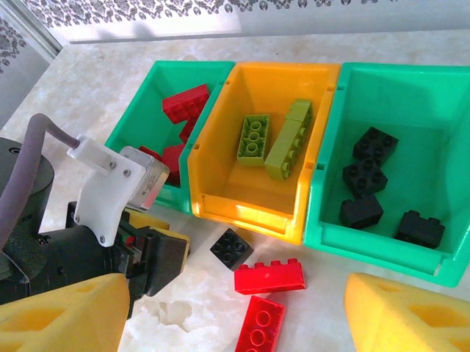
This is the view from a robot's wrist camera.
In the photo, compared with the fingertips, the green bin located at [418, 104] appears higher.
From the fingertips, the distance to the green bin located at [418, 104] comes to 291 millimetres.
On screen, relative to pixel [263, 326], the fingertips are higher.
